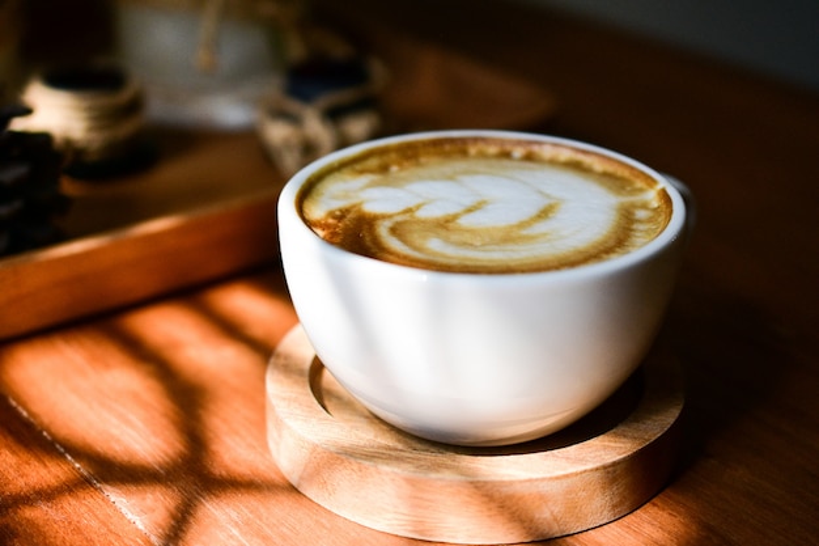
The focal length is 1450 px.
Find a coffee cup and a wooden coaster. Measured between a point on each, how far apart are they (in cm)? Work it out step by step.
Coffee cup: at (482, 275), depth ≈ 34.2 cm
Wooden coaster: at (467, 475), depth ≈ 36.3 cm
Offset in the image plane ≈ 5.0 cm
Depth offset = 36.3 - 34.2 = 2.1 cm
Straight-line distance = sqrt(offset in the image plane^2 + depth offset^2) = sqrt(5.0^2 + 2.1^2) = 5.4 cm
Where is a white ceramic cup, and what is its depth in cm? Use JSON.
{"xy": [478, 324], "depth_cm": 34.3}
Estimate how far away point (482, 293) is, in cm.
33.9
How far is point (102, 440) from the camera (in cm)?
40.8
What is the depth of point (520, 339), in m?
0.345
